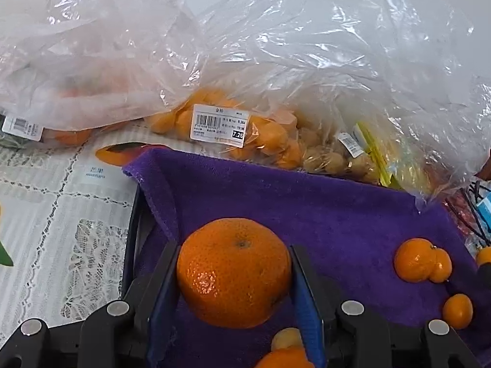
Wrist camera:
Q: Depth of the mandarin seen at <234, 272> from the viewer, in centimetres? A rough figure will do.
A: roughly 9 centimetres
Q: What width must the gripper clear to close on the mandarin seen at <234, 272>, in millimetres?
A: roughly 40 millimetres
